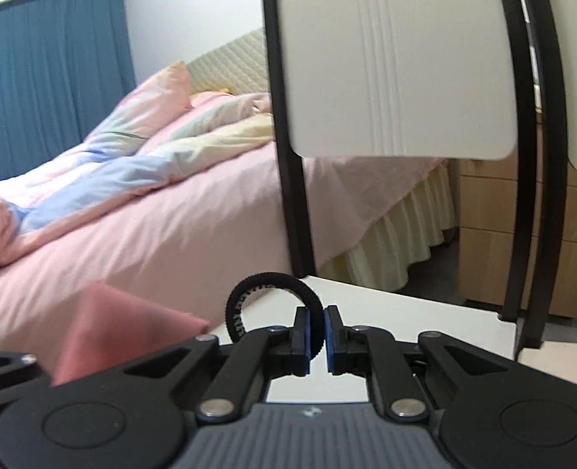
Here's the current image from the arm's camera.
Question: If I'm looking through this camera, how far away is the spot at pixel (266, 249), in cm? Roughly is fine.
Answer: 51

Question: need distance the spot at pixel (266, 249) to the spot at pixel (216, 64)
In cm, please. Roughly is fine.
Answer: 156

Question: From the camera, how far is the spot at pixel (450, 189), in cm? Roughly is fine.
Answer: 103

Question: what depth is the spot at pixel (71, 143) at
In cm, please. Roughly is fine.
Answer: 237

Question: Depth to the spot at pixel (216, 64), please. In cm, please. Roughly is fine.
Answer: 166

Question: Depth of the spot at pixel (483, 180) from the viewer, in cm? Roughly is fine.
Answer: 72

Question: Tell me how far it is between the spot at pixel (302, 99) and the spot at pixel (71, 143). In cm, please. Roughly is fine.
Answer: 283

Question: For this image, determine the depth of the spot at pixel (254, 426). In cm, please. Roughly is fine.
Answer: 5

